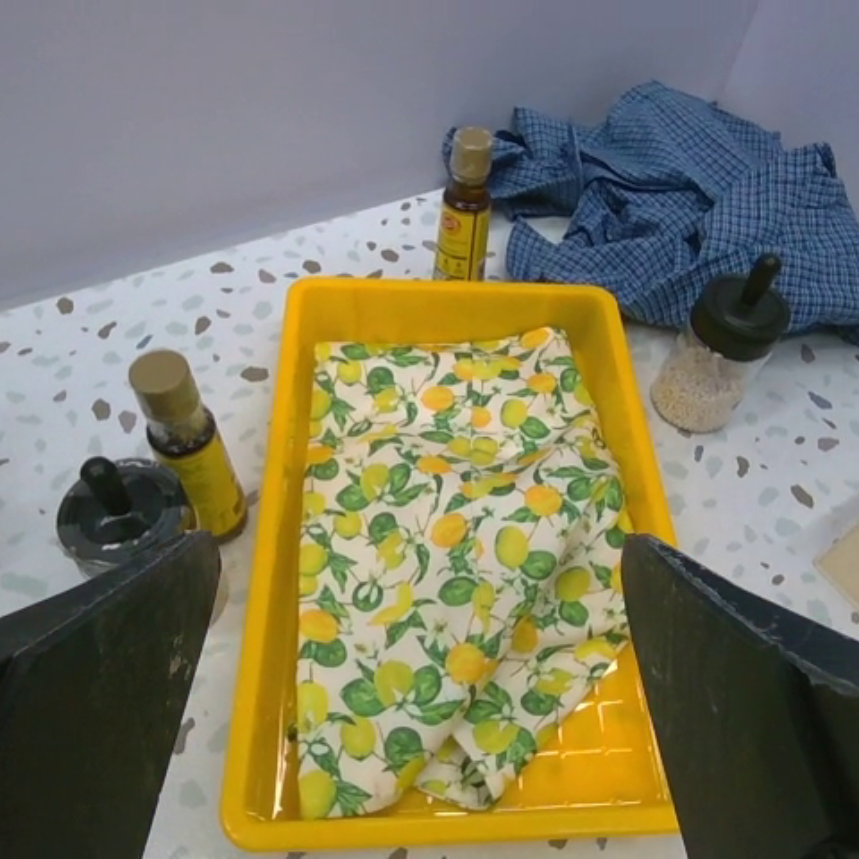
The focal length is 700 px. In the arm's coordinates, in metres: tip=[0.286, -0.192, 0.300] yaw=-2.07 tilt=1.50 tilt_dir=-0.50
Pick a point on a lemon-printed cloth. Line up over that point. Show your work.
Lemon-printed cloth: pixel (446, 539)
Where the gripper would land: (405, 794)
Error right in the picture ≈ 0.019 m
Error up in the picture ≈ 0.131 m
Picture right, in the arm's axes = (cos(yaw), sin(yaw)) = (cos(-2.07), sin(-2.07)) = (-0.479, -0.878)
Picture up, in the arm's axes = (-sin(yaw), cos(yaw)) = (0.878, -0.479)
Move = error right * picture right + error up * picture up = 0.019 * (-0.479, -0.878) + 0.131 * (0.878, -0.479) = (0.106, -0.079) m
New position = tip + move = (0.286, -0.192) + (0.106, -0.079) = (0.392, -0.271) m
Distance to move = sqrt(0.106^2 + (-0.079)^2) = 0.132 m
Lined up before the move (within 0.02 m)? 0.132 >= 0.02, so no
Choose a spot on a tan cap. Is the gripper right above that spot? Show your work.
Tan cap: pixel (163, 382)
Where the gripper would land: (405, 794)
Error right in the picture ≈ -0.125 m
Error up in the picture ≈ 0.158 m
Picture right, in the arm's axes = (cos(yaw), sin(yaw)) = (cos(-2.07), sin(-2.07)) = (-0.479, -0.878)
Picture up, in the arm's axes = (-sin(yaw), cos(yaw)) = (0.878, -0.479)
Move = error right * picture right + error up * picture up = -0.125 * (-0.479, -0.878) + 0.158 * (0.878, -0.479) = (0.199, 0.034) m
New position = tip + move = (0.286, -0.192) + (0.199, 0.034) = (0.485, -0.158) m
Distance to move = sqrt(0.199^2 + 0.034^2) = 0.202 m
Lined up (within 0.02 m)? 0.202 >= 0.02, so no
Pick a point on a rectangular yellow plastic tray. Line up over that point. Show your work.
Rectangular yellow plastic tray: pixel (412, 305)
Where the gripper would land: (405, 794)
Error right in the picture ≈ -0.007 m
Error up in the picture ≈ 0.332 m
Picture right, in the arm's axes = (cos(yaw), sin(yaw)) = (cos(-2.07), sin(-2.07)) = (-0.479, -0.878)
Picture up, in the arm's axes = (-sin(yaw), cos(yaw)) = (0.878, -0.479)
Move = error right * picture right + error up * picture up = -0.007 * (-0.479, -0.878) + 0.332 * (0.878, -0.479) = (0.295, -0.153) m
New position = tip + move = (0.286, -0.192) + (0.295, -0.153) = (0.581, -0.345) m
Distance to move = sqrt(0.295^2 + (-0.153)^2) = 0.332 m
Lined up before the move (within 0.02 m)? 0.332 >= 0.02, so no
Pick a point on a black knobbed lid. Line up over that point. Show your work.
Black knobbed lid: pixel (115, 516)
Where the gripper would land: (405, 794)
Error right in the picture ≈ -0.145 m
Error up in the picture ≈ 0.105 m
Picture right, in the arm's axes = (cos(yaw), sin(yaw)) = (cos(-2.07), sin(-2.07)) = (-0.479, -0.878)
Picture up, in the arm's axes = (-sin(yaw), cos(yaw)) = (0.878, -0.479)
Move = error right * picture right + error up * picture up = -0.145 * (-0.479, -0.878) + 0.105 * (0.878, -0.479) = (0.162, 0.077) m
New position = tip + move = (0.286, -0.192) + (0.162, 0.077) = (0.448, -0.115) m
Distance to move = sqrt(0.162^2 + 0.077^2) = 0.179 m
Lined up before the move (within 0.02 m)? 0.179 >= 0.02, so no
